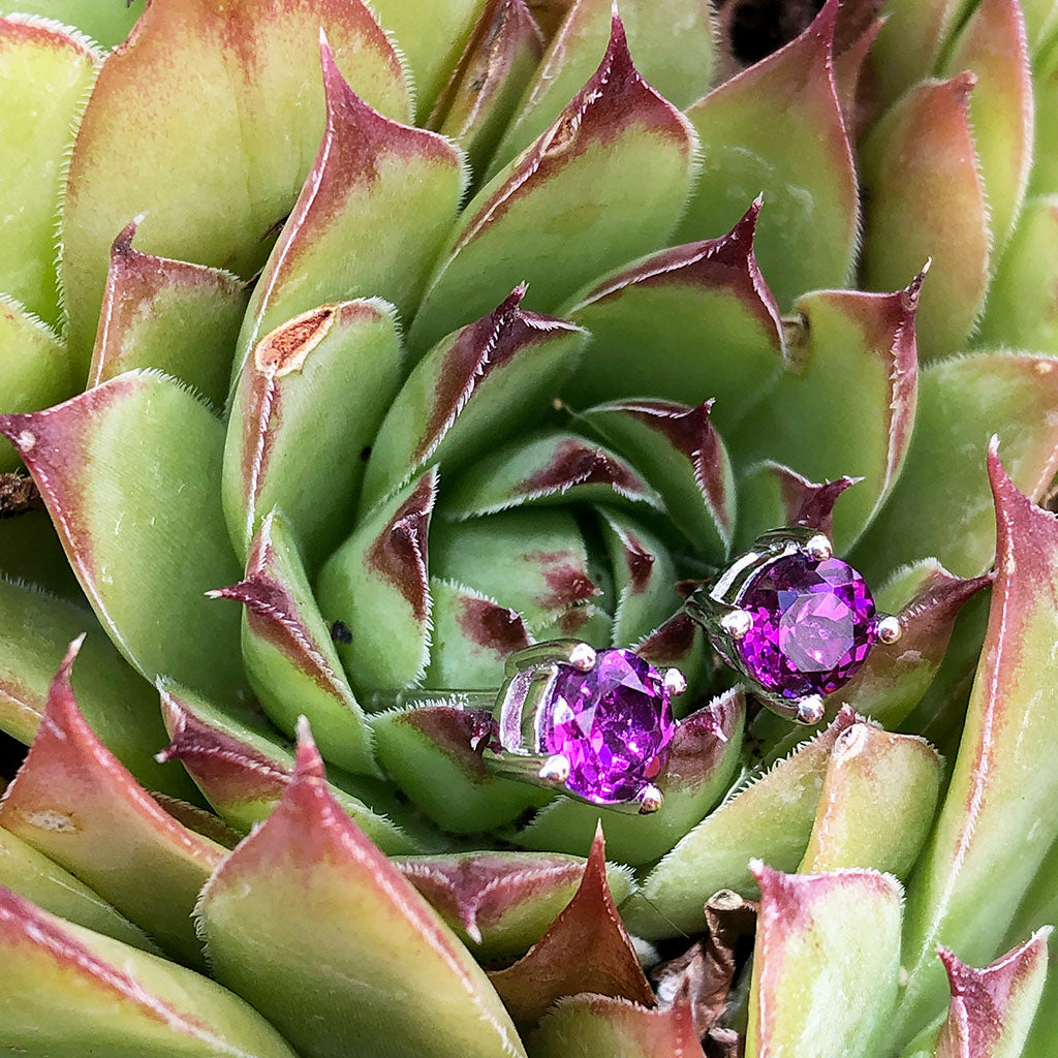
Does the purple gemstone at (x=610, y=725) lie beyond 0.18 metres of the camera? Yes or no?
No

